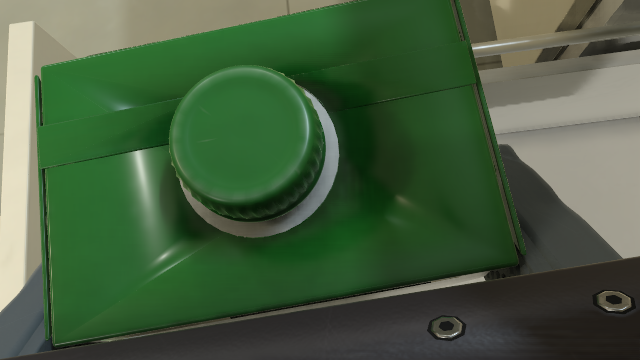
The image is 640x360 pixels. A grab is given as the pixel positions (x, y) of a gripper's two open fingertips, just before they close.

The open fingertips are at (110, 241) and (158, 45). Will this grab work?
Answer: No

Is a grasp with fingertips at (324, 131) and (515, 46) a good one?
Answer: No

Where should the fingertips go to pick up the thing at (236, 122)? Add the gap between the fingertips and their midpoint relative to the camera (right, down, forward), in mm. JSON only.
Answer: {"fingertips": [[149, 233], [361, 75]], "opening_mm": 49, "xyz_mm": [-12, -5, 100]}

